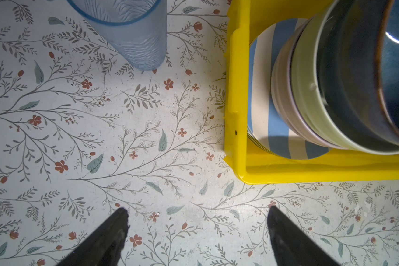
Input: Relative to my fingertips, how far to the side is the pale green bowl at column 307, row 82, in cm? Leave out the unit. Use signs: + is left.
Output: -10.4
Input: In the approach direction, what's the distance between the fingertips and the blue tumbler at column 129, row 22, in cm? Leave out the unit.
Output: 8.4
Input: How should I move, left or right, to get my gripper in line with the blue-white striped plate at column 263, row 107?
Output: right
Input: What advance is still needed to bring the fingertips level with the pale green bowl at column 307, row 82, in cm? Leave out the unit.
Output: 8.4
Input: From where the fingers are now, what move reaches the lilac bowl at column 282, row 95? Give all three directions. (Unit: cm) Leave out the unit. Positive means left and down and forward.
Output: (-10.2, -3.6, 11.5)
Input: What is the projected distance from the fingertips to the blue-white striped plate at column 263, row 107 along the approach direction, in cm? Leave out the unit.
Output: 16.5
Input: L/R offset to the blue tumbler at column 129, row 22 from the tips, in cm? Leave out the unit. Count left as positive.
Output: 5.1
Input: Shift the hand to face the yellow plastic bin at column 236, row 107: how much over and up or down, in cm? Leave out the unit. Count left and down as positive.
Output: (-4.8, -2.5)
